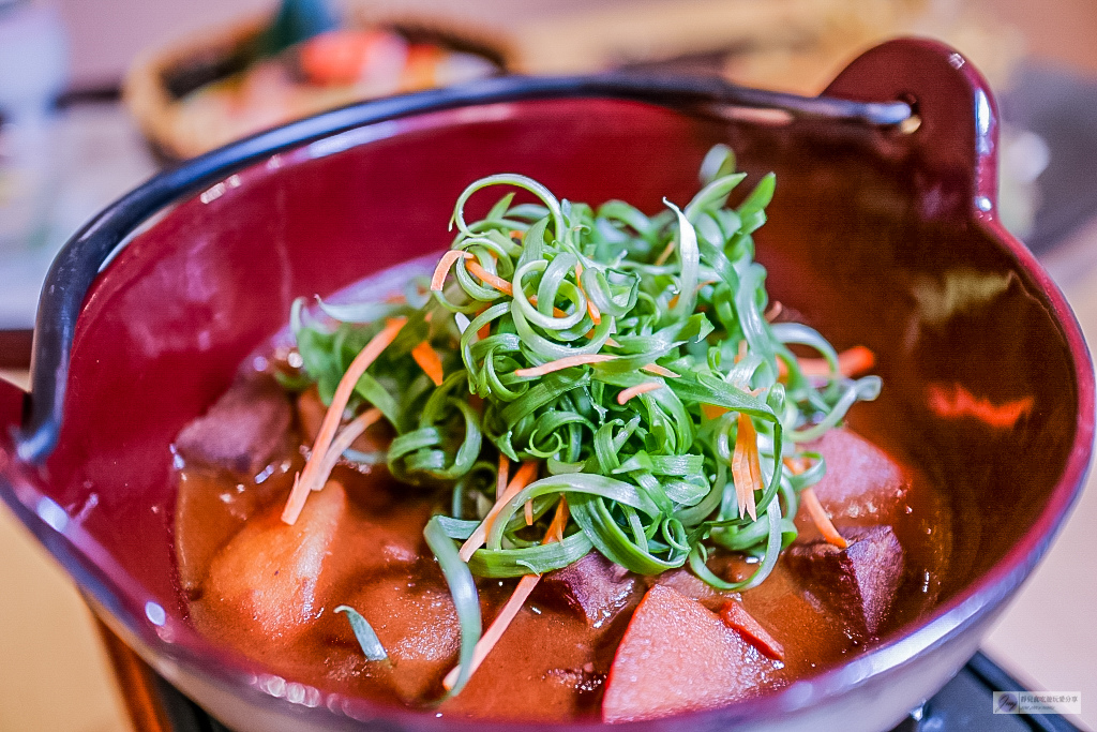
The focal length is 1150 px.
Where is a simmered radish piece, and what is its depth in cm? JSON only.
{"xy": [681, 661], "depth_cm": 19.6}
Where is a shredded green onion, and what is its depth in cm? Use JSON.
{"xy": [581, 409], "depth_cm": 21.8}
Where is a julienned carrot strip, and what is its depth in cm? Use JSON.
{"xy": [336, 416], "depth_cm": 23.3}
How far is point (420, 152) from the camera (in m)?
0.27
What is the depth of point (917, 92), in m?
0.25
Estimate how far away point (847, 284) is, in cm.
27.1
